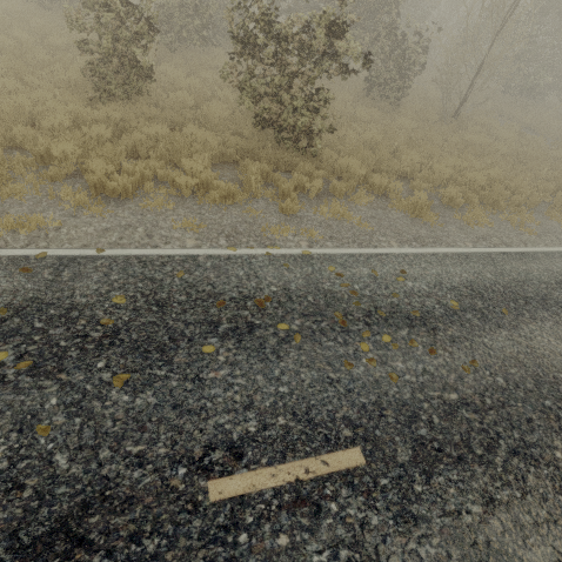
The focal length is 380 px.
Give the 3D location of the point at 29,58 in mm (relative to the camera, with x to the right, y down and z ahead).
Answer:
(-6844, -6054, 11115)

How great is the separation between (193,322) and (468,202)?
28.7 ft

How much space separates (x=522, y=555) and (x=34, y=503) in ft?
13.4

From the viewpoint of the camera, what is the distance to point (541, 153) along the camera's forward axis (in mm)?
14786

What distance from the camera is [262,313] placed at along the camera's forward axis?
196 inches

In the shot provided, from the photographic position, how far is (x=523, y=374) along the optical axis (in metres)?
4.92

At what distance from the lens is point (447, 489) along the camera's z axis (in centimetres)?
345

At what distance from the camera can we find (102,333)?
424 centimetres

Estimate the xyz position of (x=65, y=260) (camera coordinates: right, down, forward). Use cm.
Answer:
(-285, -26, 518)

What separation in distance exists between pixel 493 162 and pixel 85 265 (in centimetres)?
1418

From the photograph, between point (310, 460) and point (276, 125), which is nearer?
point (310, 460)

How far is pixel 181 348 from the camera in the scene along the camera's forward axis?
14.0ft

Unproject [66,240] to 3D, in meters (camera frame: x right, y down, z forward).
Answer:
(-3.12, -0.57, 5.71)

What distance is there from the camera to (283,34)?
8.13 m

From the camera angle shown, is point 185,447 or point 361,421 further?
point 361,421

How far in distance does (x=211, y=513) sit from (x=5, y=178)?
615 cm

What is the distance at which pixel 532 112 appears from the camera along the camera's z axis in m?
23.1

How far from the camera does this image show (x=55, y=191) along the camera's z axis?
266 inches

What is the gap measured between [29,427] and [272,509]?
2.20 meters

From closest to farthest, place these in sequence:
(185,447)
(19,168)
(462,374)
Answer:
(185,447)
(462,374)
(19,168)

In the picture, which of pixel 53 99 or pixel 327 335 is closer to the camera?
pixel 327 335

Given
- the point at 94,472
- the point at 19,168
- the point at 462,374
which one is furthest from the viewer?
the point at 19,168

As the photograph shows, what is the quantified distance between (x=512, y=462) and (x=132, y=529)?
3.76 meters
